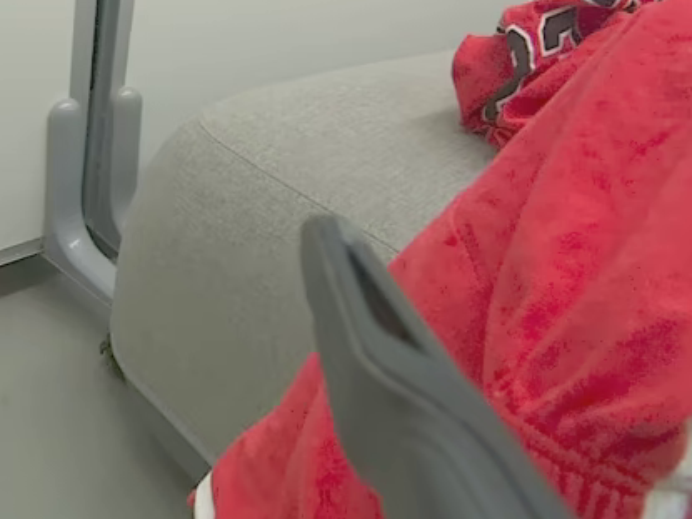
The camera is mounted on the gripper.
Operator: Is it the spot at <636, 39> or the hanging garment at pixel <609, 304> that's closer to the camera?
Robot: the hanging garment at pixel <609, 304>
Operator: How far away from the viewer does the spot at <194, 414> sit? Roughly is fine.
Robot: I'd say 0.59m.
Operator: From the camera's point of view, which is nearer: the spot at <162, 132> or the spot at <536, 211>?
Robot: The spot at <536, 211> is closer.
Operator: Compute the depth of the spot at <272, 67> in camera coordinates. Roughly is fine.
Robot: Looks like 0.99m.
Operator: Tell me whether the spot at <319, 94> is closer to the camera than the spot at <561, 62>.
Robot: No.
